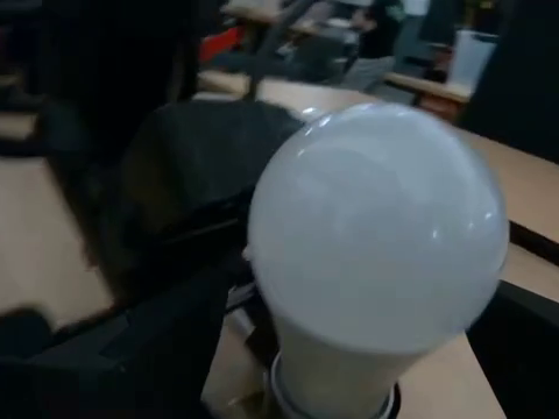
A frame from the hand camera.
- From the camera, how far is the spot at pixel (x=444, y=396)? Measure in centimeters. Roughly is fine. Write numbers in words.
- twenty-two centimetres
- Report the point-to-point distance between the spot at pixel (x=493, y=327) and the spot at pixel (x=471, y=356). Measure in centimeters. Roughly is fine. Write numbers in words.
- twenty-one centimetres
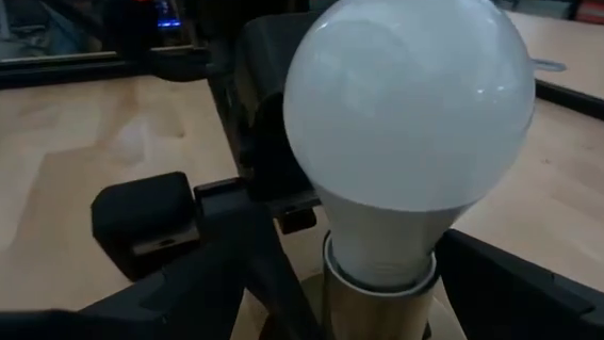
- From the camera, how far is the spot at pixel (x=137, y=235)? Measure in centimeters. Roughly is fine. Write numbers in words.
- fourteen centimetres
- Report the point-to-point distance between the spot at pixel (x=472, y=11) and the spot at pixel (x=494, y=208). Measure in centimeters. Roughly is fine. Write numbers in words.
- twenty-four centimetres
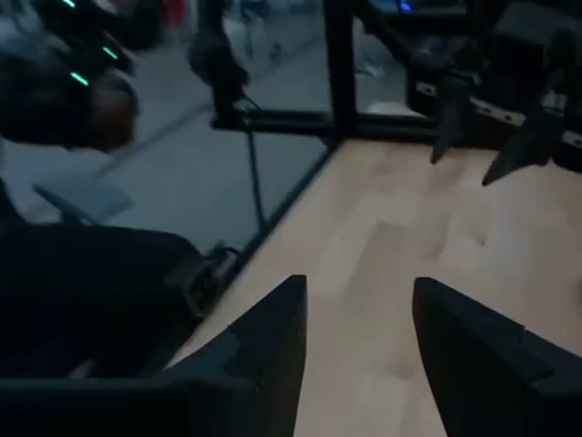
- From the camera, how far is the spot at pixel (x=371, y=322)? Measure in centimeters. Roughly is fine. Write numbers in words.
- thirty-nine centimetres
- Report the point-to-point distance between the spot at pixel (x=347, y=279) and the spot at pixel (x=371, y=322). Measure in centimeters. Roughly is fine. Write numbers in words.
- seven centimetres
